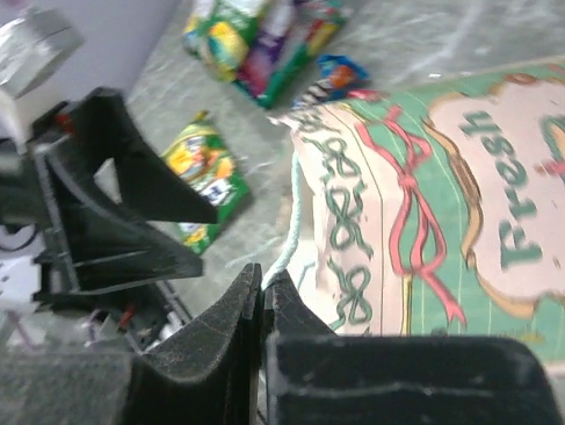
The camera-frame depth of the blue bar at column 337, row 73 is 19.7 in.
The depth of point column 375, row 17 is 21.0 in.
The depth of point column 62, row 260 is 10.8 in.
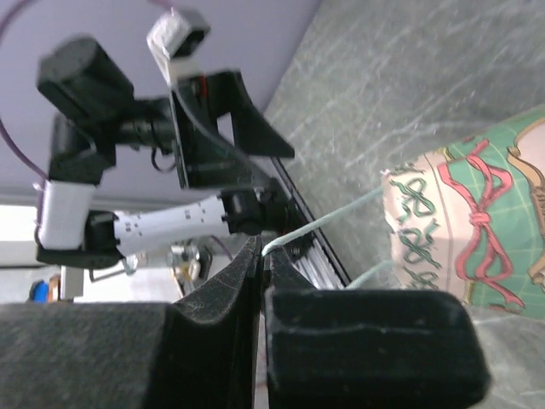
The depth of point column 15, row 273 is 115.3 in.
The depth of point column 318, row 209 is 25.3 in.
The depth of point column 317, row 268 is 24.8 in.
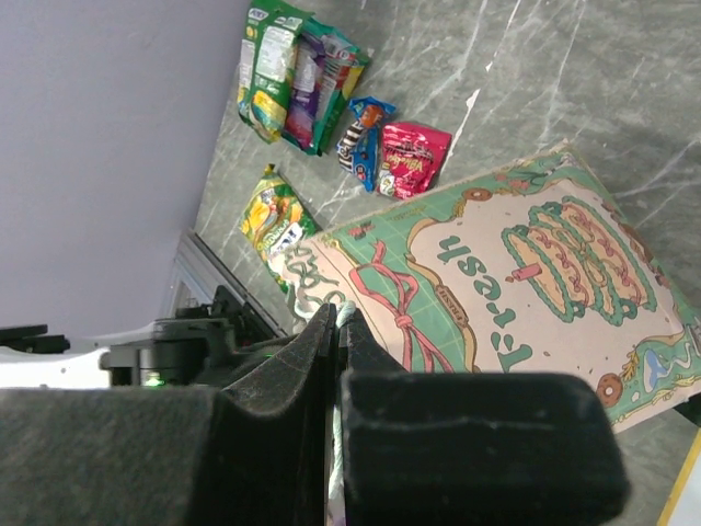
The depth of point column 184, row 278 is 36.4 in.
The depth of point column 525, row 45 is 17.0 in.
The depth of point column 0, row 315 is 30.3 in.
